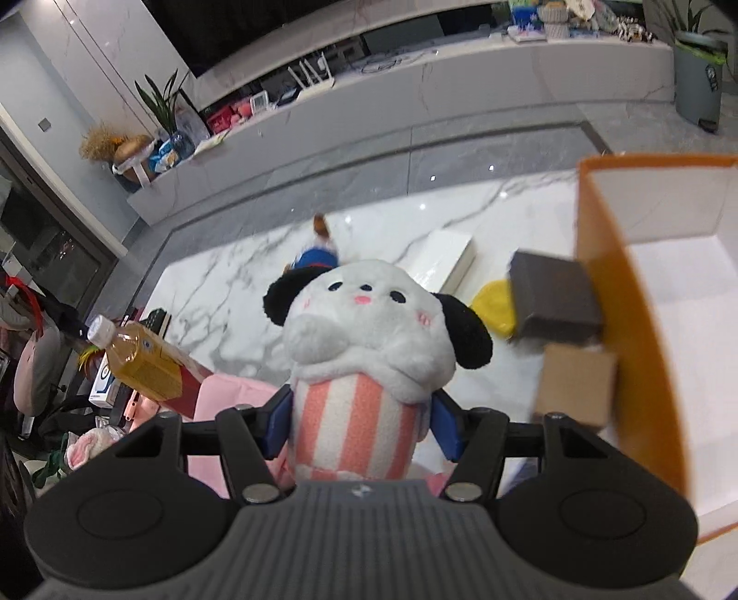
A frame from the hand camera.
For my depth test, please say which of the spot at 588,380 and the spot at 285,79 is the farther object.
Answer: spot at 285,79
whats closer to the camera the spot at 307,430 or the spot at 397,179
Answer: spot at 307,430
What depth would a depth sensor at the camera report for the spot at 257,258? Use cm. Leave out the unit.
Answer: 53.4
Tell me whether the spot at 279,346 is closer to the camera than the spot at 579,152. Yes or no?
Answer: Yes.
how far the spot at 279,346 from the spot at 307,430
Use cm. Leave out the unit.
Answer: 30.8
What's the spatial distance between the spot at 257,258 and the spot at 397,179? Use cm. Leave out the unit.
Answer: 84.3
